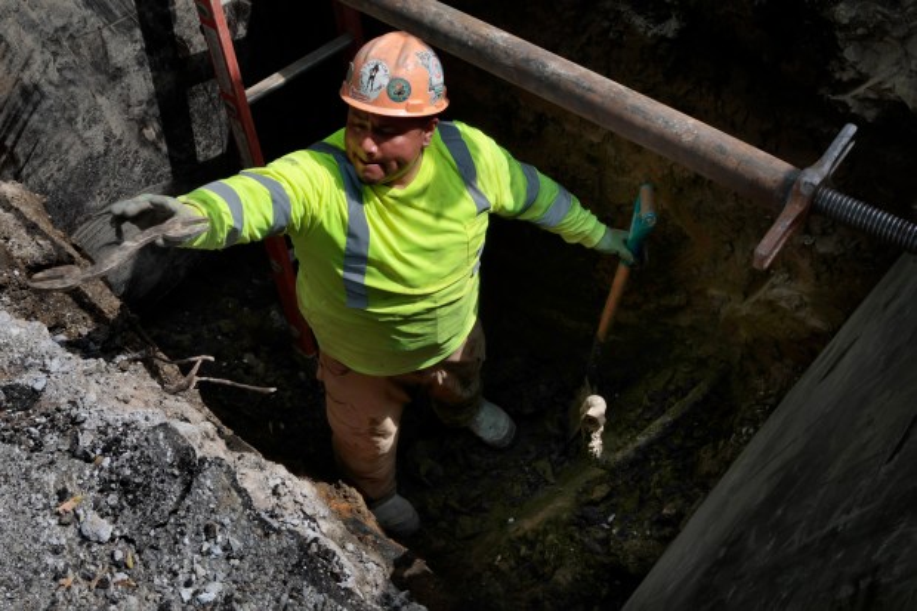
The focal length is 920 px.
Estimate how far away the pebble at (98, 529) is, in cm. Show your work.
Edges: (81, 520), (110, 538)
Real size ~ 9.7 cm
Size in pixels = sqrt((110 - 81)**2 + (538 - 520)**2) = 34 px
Depth = focal length * real size / size in pixels = 920 * 9.7 / 34 = 262.5 cm
